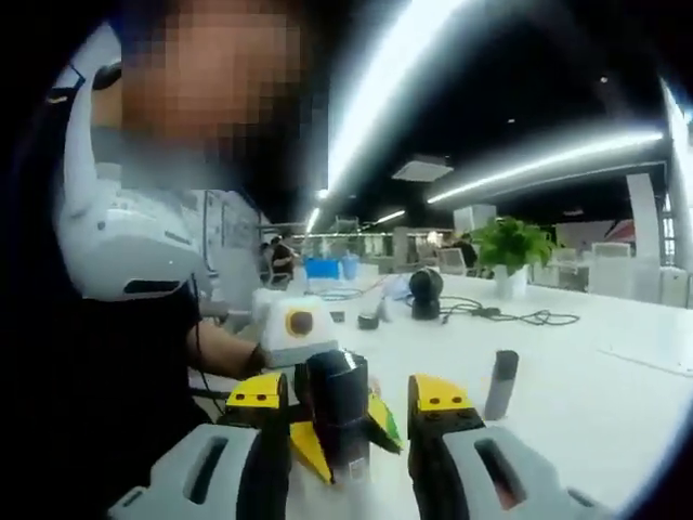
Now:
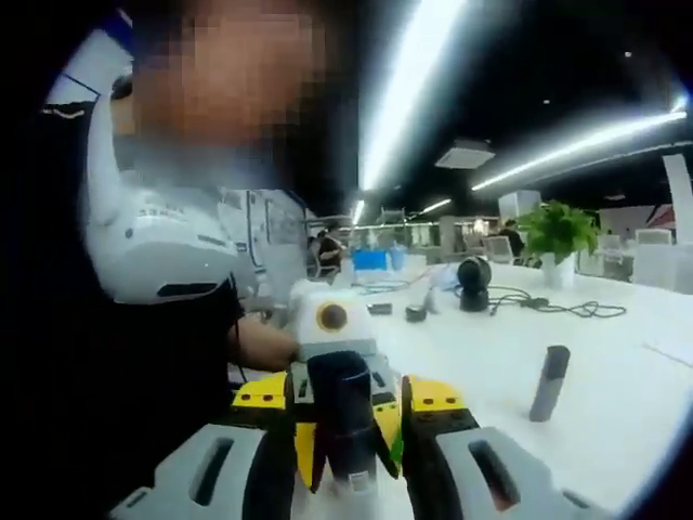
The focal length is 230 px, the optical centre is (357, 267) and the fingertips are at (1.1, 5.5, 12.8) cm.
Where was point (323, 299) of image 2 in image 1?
[290, 306]
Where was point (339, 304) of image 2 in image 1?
[306, 311]
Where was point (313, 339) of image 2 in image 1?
[281, 345]
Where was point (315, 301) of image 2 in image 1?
[283, 308]
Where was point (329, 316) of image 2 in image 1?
[297, 322]
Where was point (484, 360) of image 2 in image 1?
[436, 365]
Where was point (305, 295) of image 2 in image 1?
[273, 301]
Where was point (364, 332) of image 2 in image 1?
[329, 337]
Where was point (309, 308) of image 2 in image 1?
[278, 314]
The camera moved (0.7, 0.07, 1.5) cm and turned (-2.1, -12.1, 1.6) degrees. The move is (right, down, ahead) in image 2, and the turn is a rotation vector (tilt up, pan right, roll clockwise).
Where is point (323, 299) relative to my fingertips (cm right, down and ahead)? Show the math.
Same point in image 1: (290, 306)
Lens distortion: too large to triangulate
Depth ≈ 20.5 cm
Right of the camera = (x − centre x) × depth ÷ focal length = (323 − 357) × 20.5 ÷ 230 = -3.0 cm
Down from the camera = (y − centre y) × depth ÷ focal length = (299 − 267) × 20.5 ÷ 230 = 2.9 cm
Offset = (right, down, depth) − fingertips = (-3.0, 2.9, 20.5) − (1.1, 5.5, 12.8) = (-4.1, -2.6, 7.7) cm
If I closed now, would that point be between the fingertips? no
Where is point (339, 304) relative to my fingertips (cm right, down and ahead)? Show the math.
Same point in image 1: (306, 311)
Lens distortion: too large to triangulate
Depth ≈ 20.6 cm
Right of the camera = (x − centre x) × depth ÷ focal length = (339 − 357) × 20.6 ÷ 230 = -1.6 cm
Down from the camera = (y − centre y) × depth ÷ focal length = (304 − 267) × 20.6 ÷ 230 = 3.3 cm
Offset = (right, down, depth) − fingertips = (-1.6, 3.3, 20.6) − (1.1, 5.5, 12.8) = (-2.7, -2.2, 7.8) cm
If I closed now, would that point be between the fingertips? no
